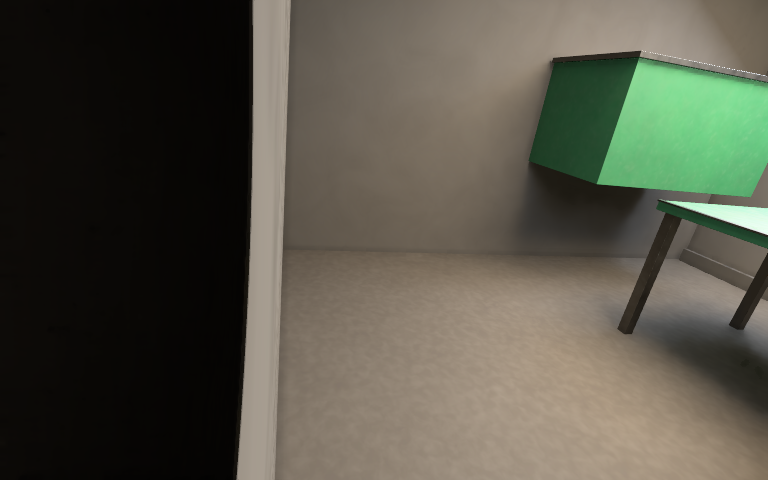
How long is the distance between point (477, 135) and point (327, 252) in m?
1.355

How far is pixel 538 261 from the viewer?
3.089 m

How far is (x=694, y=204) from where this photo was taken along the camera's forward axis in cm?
198.5

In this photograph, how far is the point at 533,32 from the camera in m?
2.493

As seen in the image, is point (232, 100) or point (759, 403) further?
point (759, 403)

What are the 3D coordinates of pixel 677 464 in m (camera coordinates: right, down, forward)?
(1.070, 0.818, 1.378)

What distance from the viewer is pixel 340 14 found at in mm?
2203

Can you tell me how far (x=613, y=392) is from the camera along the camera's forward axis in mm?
1702

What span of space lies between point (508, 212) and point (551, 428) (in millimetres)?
1822

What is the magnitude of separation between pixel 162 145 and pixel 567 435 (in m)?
1.664

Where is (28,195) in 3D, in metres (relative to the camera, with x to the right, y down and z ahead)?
(-0.117, -0.015, 0.125)

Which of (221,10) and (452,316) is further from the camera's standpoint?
(452,316)

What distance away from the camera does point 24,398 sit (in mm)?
126

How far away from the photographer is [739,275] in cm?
310.6

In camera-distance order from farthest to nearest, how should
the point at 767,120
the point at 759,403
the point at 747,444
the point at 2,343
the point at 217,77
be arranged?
1. the point at 767,120
2. the point at 759,403
3. the point at 747,444
4. the point at 217,77
5. the point at 2,343

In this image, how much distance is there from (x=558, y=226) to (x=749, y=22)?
2.006 meters

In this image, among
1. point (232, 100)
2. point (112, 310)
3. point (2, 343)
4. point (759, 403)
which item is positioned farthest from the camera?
point (759, 403)

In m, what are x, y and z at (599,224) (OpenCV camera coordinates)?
(1.844, -0.133, 3.235)

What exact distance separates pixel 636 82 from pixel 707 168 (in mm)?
840

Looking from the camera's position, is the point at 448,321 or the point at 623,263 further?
the point at 623,263

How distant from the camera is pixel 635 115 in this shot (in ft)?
6.826

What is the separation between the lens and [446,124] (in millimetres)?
2597

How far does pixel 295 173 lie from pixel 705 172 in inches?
101.74
